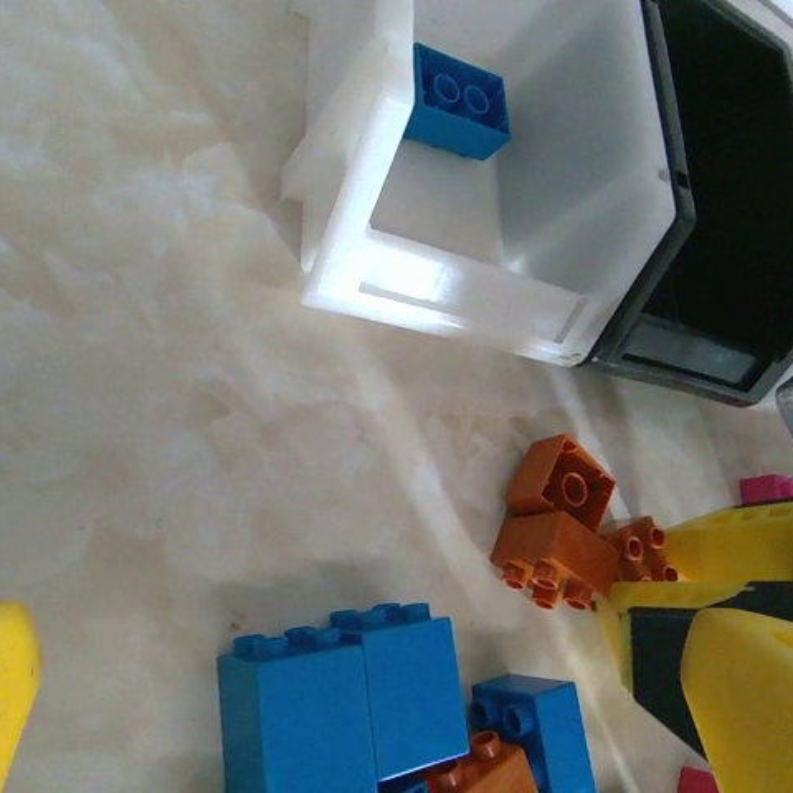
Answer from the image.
Q1. To set a sponge in the same half of the image as the orange-brown lego at pixel 559,478, should the robot put it in the left or right half?
A1. right

Q2. From the camera's view, to sweep the blue lego at pixel 460,114 away from the gripper, do you sweep to the left?
A2. no

Q3. Suppose the blue brick at pixel 408,645 got nudged directly toward the orange-brown lego at pixel 559,478. Would it move to the right or left in the image?
A3. right

